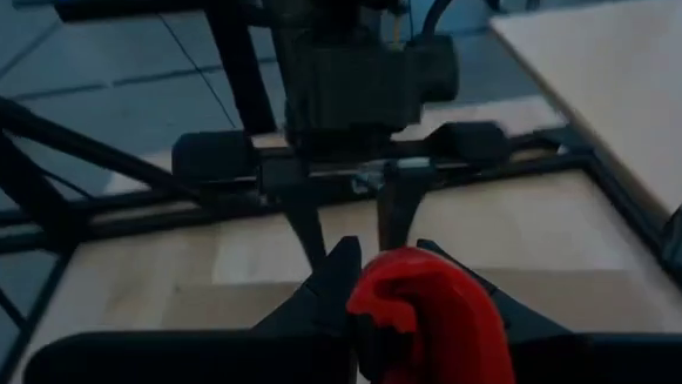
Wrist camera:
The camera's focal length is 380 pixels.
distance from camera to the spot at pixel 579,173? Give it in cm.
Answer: Roughly 52.8 cm
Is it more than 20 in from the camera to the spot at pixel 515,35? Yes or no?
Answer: Yes
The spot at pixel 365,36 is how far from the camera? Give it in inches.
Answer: Roughly 6.6 in
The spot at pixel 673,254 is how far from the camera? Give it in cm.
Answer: Roughly 40.3 cm
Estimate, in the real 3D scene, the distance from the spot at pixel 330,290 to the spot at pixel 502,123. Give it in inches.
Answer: Roughly 24.3 in
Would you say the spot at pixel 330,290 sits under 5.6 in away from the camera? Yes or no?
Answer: Yes
